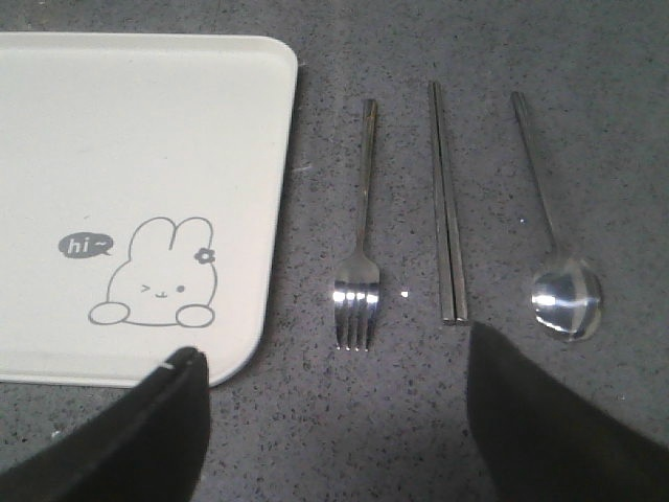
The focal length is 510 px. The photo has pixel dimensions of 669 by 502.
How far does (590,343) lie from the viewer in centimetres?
26.3

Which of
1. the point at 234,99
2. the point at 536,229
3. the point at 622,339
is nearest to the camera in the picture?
the point at 622,339

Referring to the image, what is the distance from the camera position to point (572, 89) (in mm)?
364

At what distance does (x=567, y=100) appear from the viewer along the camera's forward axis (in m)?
0.358

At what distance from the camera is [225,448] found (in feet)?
0.792

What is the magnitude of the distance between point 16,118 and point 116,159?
0.088m

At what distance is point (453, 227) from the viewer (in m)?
0.300

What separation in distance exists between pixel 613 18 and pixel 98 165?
0.399m

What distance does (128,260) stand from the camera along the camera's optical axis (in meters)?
0.297

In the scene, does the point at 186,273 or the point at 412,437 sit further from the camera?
the point at 186,273

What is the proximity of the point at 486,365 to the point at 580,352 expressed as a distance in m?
0.185

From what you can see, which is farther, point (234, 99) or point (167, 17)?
point (167, 17)

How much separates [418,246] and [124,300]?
167 millimetres

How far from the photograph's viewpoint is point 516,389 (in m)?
0.091

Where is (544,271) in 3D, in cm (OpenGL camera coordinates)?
(11.7, -1.8, -28.6)

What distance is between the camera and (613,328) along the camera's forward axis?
0.876 feet

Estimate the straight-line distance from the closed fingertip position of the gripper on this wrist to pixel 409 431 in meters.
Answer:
0.143

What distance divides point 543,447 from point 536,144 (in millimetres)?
289

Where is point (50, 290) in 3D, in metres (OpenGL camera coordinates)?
(-0.155, -0.028, -0.288)

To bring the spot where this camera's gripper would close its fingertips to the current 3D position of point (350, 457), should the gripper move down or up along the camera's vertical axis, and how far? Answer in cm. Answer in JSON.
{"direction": "down", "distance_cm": 6.8}

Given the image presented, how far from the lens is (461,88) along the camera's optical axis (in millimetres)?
369

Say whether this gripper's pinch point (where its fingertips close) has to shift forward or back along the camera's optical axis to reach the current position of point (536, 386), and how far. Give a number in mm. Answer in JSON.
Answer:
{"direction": "back", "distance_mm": 27}

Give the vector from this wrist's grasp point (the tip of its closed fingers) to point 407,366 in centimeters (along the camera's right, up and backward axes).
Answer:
(3.5, -3.2, -14.3)

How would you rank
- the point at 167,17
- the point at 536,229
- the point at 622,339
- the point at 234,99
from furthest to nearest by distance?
the point at 167,17 → the point at 234,99 → the point at 536,229 → the point at 622,339

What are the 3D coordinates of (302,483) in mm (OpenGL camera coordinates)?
(-13, -110, -232)

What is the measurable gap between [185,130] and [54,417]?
19.3cm

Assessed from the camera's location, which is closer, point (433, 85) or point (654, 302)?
point (654, 302)
